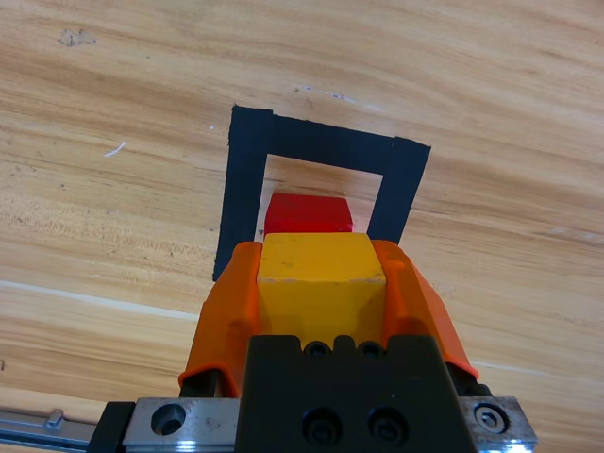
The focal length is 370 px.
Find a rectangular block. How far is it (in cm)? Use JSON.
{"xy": [322, 280], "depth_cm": 11.0}
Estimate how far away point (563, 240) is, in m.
0.21
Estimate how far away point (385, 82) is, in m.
0.18
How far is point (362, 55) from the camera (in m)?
0.17
